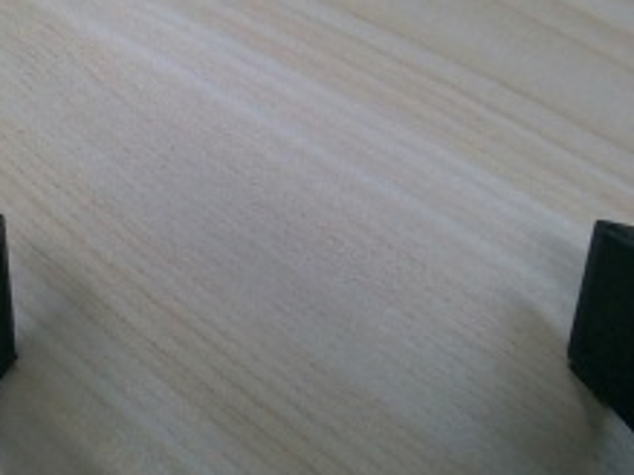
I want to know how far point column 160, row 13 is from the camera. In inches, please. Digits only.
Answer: 5.0
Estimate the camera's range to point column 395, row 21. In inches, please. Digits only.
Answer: 5.2
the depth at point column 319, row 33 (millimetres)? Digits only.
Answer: 129
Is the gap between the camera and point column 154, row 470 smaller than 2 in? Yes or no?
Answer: no
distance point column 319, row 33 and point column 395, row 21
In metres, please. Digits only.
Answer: 0.016
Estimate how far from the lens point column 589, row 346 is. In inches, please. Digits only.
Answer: 3.8
